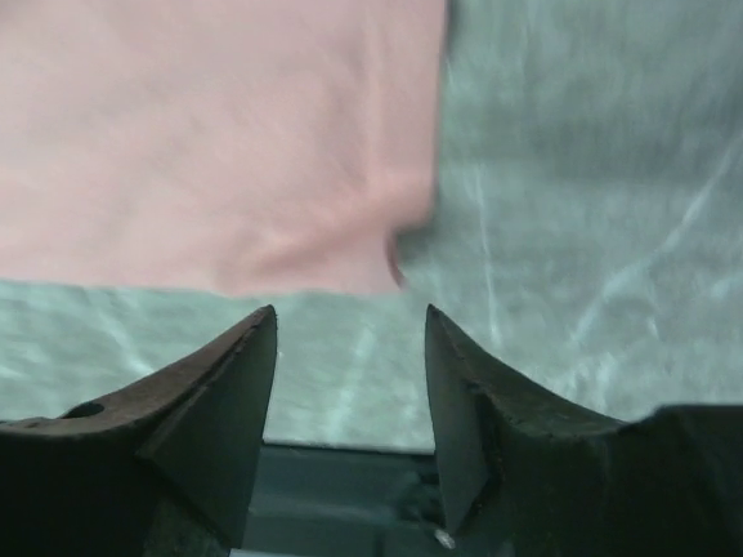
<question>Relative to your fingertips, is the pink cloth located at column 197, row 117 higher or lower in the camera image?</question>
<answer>In the camera image, the pink cloth located at column 197, row 117 appears higher than the fingertips.</answer>
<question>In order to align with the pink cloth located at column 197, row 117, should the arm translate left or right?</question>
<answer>Should be left.</answer>
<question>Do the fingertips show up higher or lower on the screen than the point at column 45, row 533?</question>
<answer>In the 2D image, the fingertips appear higher than the point at column 45, row 533.</answer>
